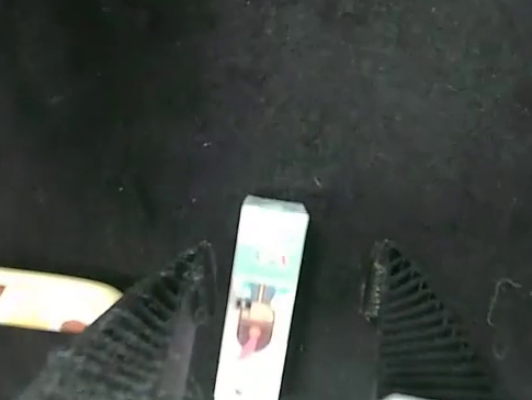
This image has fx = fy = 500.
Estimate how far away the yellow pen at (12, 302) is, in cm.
13.4
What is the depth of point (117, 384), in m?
0.089
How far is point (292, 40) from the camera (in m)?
0.134
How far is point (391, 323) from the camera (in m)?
0.102
